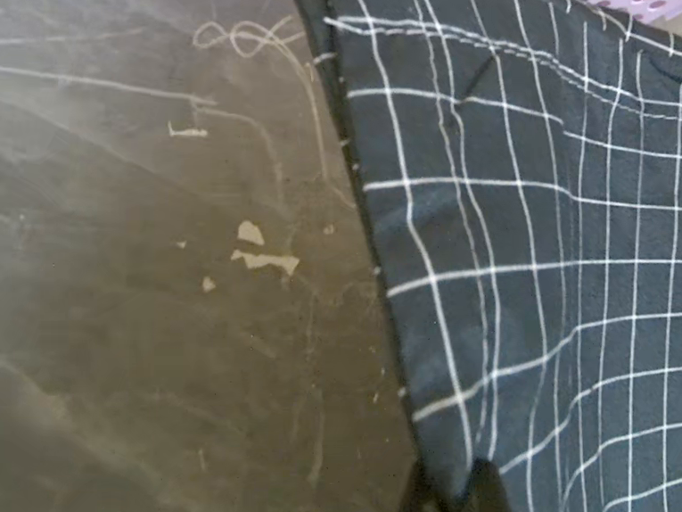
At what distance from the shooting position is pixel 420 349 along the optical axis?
9.4cm

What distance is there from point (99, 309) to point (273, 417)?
0.061 meters

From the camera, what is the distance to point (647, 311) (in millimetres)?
187

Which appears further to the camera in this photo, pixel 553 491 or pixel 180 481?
pixel 180 481

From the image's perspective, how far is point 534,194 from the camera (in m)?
0.115

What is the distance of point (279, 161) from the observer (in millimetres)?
230

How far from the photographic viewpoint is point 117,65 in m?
0.210

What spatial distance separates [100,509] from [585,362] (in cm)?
13.9

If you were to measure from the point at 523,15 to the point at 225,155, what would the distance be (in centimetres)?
12.5

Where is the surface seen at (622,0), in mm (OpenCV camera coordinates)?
(153, -129, 290)

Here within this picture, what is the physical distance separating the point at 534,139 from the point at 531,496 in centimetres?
6.3

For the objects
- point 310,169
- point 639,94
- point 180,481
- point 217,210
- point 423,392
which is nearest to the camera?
point 423,392

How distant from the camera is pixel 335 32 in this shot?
0.095 metres

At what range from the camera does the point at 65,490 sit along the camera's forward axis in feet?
0.597

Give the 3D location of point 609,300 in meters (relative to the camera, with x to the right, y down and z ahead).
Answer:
(0.084, 0.013, 0.179)

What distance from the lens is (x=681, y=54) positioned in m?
0.174

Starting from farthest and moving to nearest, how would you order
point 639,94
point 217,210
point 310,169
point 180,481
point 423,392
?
point 310,169, point 217,210, point 180,481, point 639,94, point 423,392

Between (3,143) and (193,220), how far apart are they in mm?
57

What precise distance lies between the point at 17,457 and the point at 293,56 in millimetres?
152

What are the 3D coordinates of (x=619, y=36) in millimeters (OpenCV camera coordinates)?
(84, -62, 164)

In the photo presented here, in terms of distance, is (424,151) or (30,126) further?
(30,126)

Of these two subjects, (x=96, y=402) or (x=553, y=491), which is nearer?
(x=553, y=491)

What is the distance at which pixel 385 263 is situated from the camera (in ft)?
0.310
